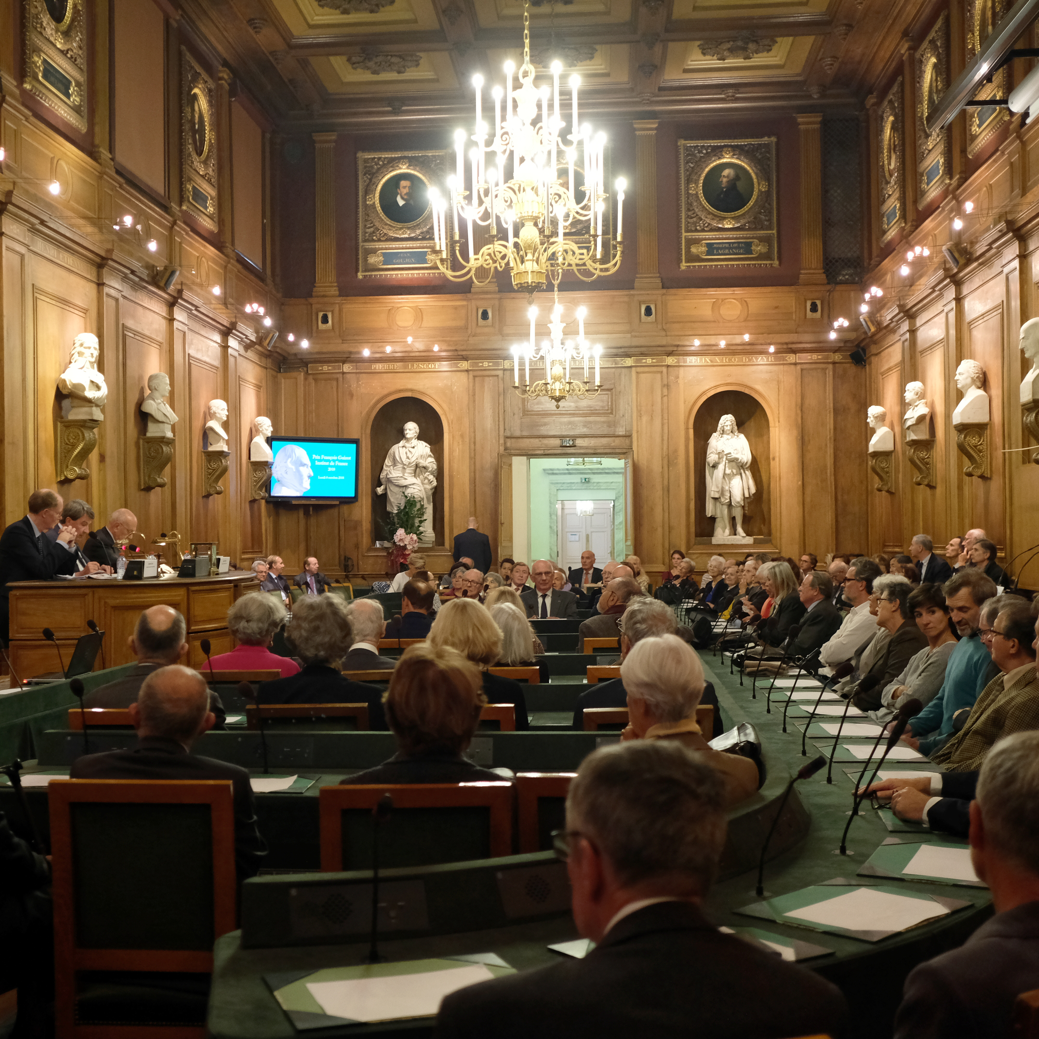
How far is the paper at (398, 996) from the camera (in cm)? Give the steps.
Edge pixels: (309, 993), (493, 975)
Real size across the view ~ 28.5 cm
Size in pixels = sqrt((493 - 309)**2 + (993 - 975)**2) = 185 px
Focal length ~ 1510 px
Distance from the camera = focal length * real size / size in pixels = 1510 * 28.5 / 185 = 232.6 cm
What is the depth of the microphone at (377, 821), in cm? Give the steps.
Edge pixels: (383, 793), (372, 963)
Real size across the view ~ 27.7 cm
Size in pixels = sqrt((383 - 372)**2 + (963 - 793)**2) = 170 px
Distance from the camera = focal length * real size / size in pixels = 1510 * 27.7 / 170 = 246.0 cm
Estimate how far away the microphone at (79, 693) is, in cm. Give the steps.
Edge pixels: (73, 677), (89, 753)
Real size across the view ~ 23.3 cm
Size in pixels = sqrt((89 - 73)**2 + (753 - 677)**2) = 78 px
Distance from the camera = focal length * real size / size in pixels = 1510 * 23.3 / 78 = 451.1 cm
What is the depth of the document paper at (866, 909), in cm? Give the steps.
Edge pixels: (799, 907), (940, 915)
Real size across the view ~ 26.1 cm
Size in pixels = sqrt((940 - 799)**2 + (915 - 907)**2) = 141 px
Distance from the camera = focal length * real size / size in pixels = 1510 * 26.1 / 141 = 279.5 cm
